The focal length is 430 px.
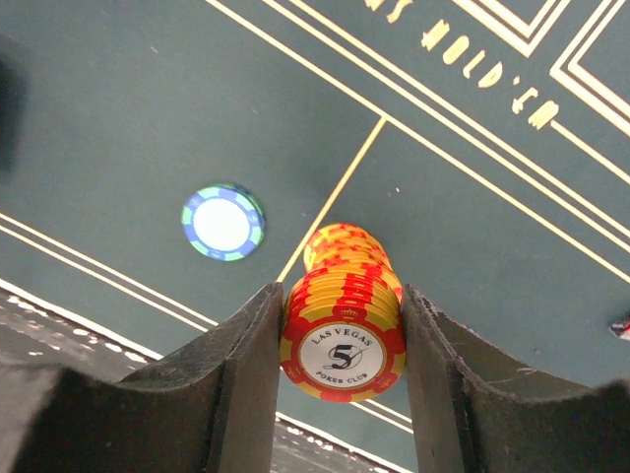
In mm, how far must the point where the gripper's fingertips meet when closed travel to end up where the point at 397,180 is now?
90

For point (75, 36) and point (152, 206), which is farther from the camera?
point (152, 206)

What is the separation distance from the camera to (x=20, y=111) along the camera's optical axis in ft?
0.706

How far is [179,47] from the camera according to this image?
0.645ft

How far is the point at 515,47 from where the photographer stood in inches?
7.18

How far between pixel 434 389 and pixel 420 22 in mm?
156

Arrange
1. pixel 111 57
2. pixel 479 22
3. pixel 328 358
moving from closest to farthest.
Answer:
pixel 328 358 < pixel 479 22 < pixel 111 57

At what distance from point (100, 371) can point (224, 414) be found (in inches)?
9.38

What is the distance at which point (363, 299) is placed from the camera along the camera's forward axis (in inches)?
5.07

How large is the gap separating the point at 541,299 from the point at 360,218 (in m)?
0.113

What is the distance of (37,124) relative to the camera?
0.217 meters

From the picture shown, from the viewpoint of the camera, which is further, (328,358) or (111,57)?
(111,57)

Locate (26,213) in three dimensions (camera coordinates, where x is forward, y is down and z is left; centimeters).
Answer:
(23.6, -1.2, 15.2)

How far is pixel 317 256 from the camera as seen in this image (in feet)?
0.682

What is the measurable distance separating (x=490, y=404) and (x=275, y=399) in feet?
0.259

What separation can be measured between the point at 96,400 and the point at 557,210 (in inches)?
8.77

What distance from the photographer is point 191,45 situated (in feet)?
0.642

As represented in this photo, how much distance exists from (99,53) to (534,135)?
20.4 centimetres

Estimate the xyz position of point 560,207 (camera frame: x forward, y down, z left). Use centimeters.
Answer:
(20.8, -1.5, -12.5)

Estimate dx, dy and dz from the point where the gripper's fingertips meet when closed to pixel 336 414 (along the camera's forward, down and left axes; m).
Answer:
(0.128, 0.087, -0.004)

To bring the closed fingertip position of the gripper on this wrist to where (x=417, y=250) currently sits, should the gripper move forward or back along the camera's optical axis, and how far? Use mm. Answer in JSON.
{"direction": "forward", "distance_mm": 77}

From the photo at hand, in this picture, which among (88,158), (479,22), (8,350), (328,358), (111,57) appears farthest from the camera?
(8,350)

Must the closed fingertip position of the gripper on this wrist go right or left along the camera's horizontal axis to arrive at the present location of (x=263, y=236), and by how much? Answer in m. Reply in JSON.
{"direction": "left", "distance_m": 0.036}

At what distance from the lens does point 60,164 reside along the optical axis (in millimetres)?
224

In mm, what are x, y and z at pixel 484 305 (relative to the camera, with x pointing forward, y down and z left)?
(234, 39, -96)

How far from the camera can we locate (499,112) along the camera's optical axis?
19.4cm
